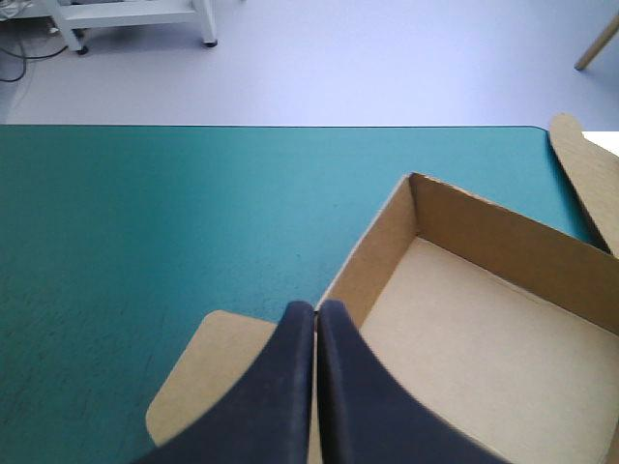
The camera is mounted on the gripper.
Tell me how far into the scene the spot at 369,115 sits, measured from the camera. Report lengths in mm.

1732 mm.

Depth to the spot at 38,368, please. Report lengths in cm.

50.8 cm.

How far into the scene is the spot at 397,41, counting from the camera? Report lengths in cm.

197.7 cm.

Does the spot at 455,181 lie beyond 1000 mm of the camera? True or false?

False.

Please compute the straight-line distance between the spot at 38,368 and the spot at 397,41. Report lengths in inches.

71.8 in.

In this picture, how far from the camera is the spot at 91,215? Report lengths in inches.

24.2 in.

